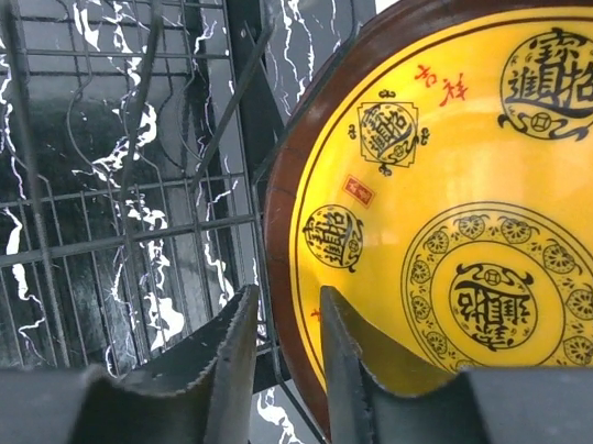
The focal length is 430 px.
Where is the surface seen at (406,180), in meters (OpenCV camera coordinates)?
(0.031, -0.012, 0.123)

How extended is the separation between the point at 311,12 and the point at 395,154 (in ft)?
1.069

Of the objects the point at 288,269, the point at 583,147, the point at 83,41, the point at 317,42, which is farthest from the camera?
the point at 317,42

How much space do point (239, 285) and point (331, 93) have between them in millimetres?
268

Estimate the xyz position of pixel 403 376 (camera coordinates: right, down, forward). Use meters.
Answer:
(0.018, 0.026, 0.071)

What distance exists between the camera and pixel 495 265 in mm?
108

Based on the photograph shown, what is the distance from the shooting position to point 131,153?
31.3cm

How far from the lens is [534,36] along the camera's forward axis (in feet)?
0.292

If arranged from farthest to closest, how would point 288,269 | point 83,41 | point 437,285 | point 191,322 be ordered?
point 191,322, point 83,41, point 288,269, point 437,285

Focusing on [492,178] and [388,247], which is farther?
[388,247]

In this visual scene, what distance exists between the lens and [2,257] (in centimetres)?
27.6

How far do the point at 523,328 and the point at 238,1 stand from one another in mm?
329

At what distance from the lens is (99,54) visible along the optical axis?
304 mm

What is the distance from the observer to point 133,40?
12.57 inches

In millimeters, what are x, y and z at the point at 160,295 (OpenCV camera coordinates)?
(-106, 57, 332)

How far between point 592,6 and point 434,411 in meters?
0.081

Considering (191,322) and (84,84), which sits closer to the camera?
(84,84)

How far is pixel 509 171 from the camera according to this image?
0.336ft

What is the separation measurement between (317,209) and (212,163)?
0.227 meters

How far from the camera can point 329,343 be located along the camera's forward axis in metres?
0.110

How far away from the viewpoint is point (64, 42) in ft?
0.965

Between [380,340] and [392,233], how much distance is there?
0.045m

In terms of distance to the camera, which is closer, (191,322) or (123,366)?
(123,366)
